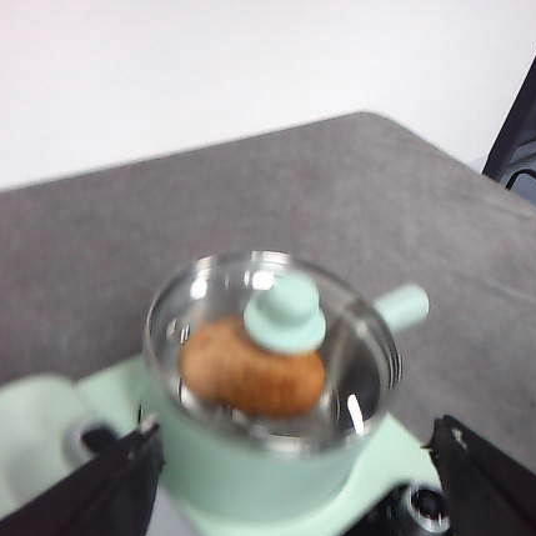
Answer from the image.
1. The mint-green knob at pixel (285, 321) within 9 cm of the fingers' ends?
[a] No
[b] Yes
[a] No
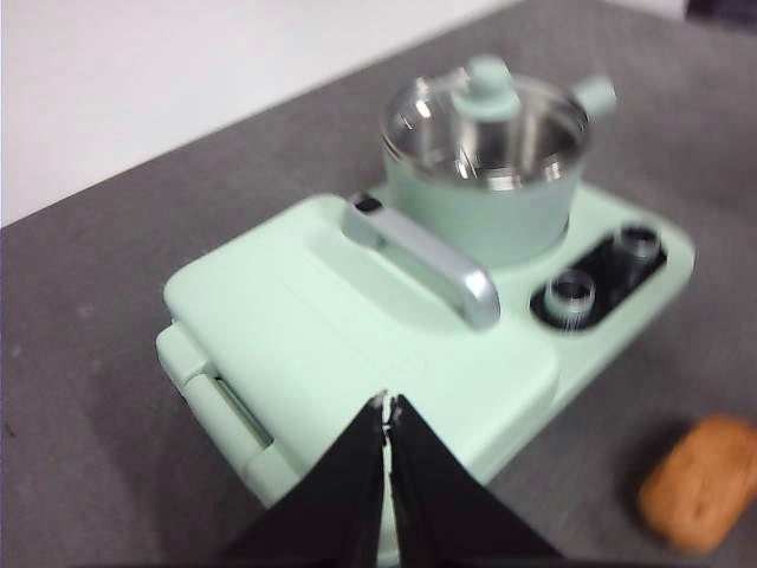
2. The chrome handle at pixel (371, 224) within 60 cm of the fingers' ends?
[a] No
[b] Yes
[b] Yes
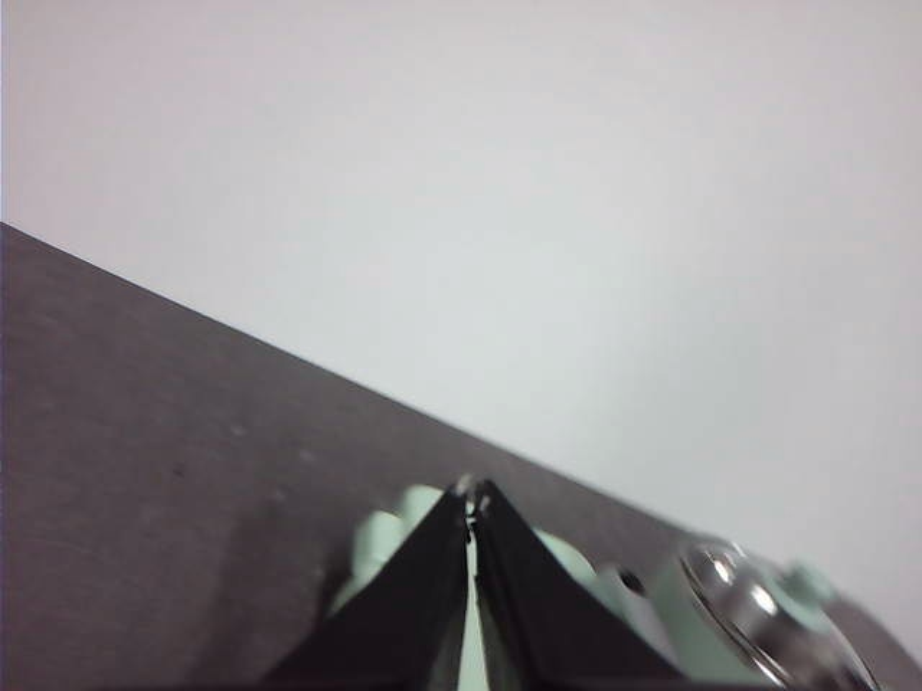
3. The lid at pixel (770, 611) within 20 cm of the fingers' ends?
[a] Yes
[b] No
[b] No
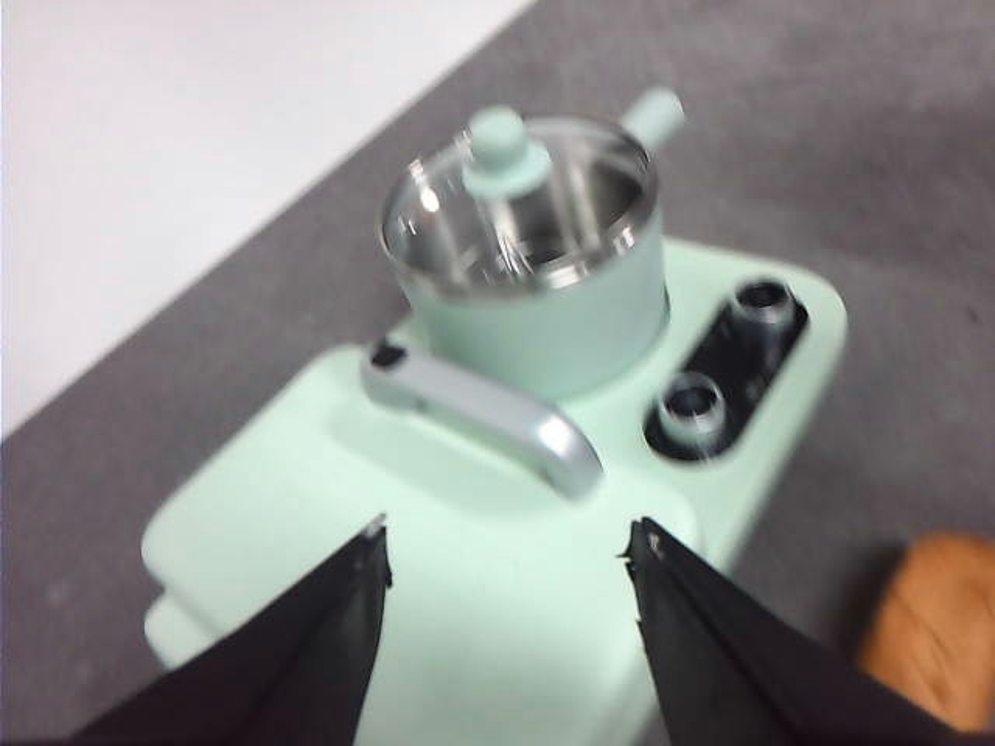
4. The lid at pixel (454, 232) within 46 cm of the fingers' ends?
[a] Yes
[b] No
[a] Yes
